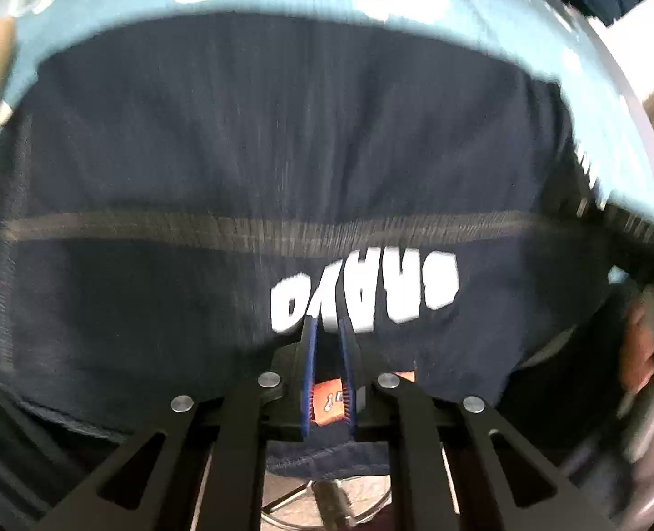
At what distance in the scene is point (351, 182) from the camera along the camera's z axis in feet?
0.411

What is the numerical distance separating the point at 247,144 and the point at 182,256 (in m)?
0.057

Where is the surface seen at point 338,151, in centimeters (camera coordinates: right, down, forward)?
(0.5, -5.3, 12.2)

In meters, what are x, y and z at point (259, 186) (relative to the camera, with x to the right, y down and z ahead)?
(-0.030, -0.034, 0.116)

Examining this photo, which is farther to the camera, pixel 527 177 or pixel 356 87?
pixel 527 177

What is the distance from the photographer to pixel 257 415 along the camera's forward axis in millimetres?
64

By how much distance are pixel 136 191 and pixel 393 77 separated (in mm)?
142

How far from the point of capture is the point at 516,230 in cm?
14.8

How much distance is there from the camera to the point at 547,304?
0.141m

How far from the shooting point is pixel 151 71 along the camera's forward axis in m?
0.094

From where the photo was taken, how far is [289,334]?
0.386 feet

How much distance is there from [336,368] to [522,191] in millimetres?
159

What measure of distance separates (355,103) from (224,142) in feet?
0.216

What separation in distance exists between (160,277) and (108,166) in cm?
6.2

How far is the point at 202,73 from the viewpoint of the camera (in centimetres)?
10.2

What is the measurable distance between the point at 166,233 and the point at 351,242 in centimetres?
8.4

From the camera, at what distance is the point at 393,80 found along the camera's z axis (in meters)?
0.122

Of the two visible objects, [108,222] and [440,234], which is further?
[440,234]

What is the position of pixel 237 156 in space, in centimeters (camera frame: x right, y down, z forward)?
(-3.9, -4.8, 11.2)

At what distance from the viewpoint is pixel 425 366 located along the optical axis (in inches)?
4.93
